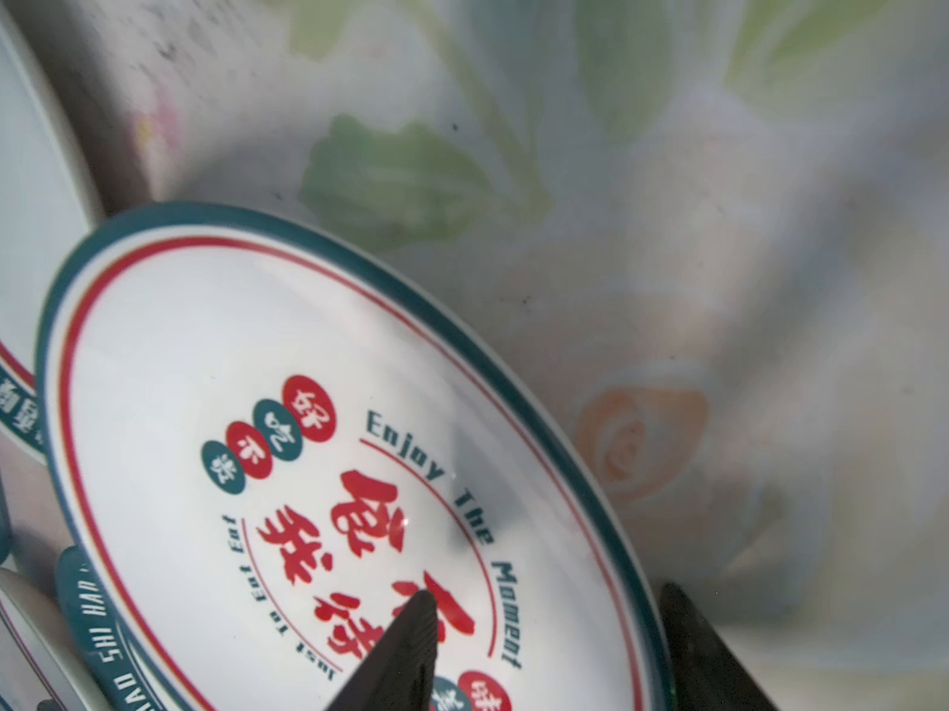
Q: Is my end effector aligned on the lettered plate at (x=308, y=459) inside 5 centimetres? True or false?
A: False.
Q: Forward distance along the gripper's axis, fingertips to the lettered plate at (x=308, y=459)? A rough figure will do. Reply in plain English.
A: Only counting the approach direction, the lettered plate at (x=308, y=459) is forward of the fingertip plane by 3 centimetres.
